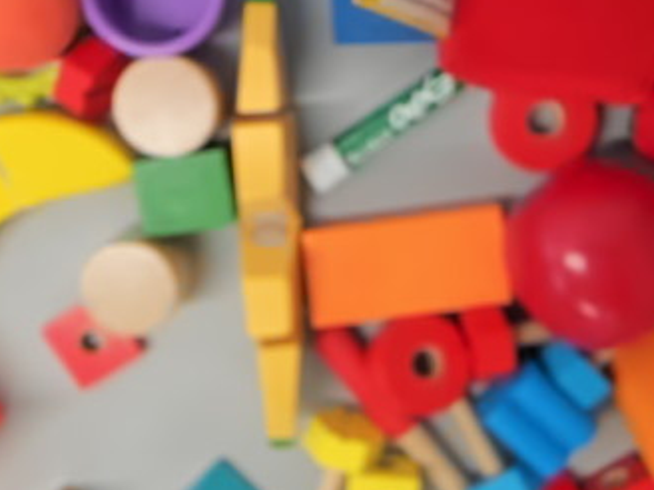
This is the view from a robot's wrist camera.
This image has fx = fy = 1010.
What's the z-distance of the point at (166, 429) from the camera?
491 mm
The point at (619, 8) and the point at (208, 172): distance?
181 mm
Tell me the distance from the viewpoint to the point at (539, 355).
462 mm
